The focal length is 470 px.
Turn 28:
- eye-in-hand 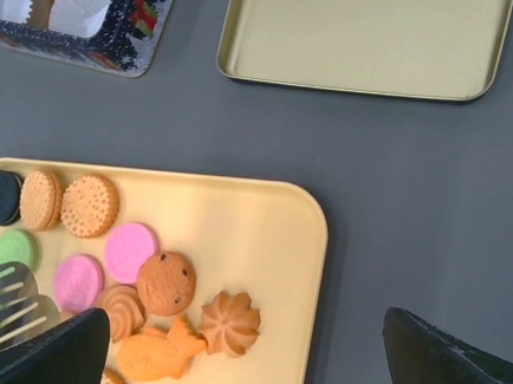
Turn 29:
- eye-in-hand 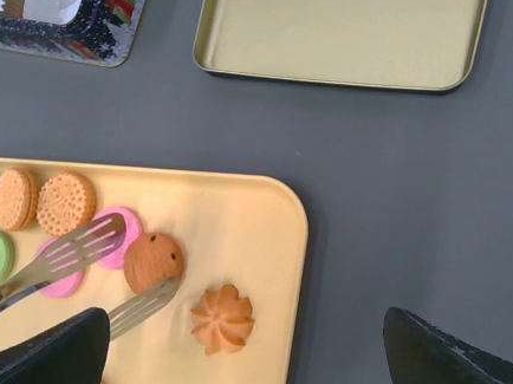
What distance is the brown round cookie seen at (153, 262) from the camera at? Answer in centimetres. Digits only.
30.4
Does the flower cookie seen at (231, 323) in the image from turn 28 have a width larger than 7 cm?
No
